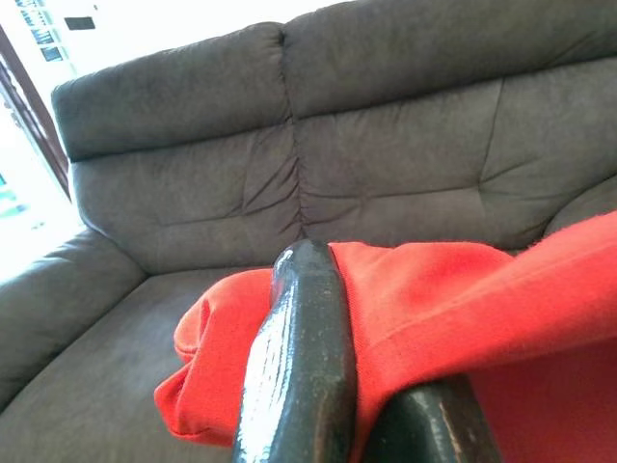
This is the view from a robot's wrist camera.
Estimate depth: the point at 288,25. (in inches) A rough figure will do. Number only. 33
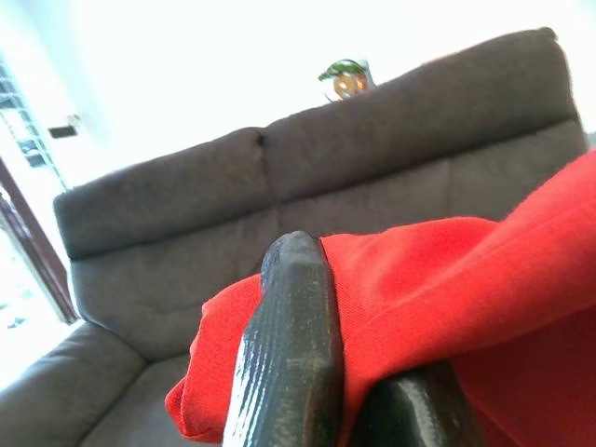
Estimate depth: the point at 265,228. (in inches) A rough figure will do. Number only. 38
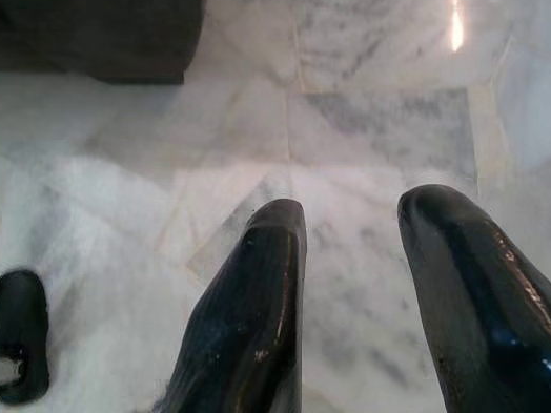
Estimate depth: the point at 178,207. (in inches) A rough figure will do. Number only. 27
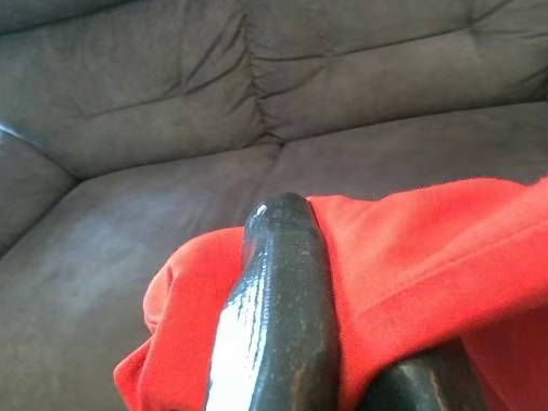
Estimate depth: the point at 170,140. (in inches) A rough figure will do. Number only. 35
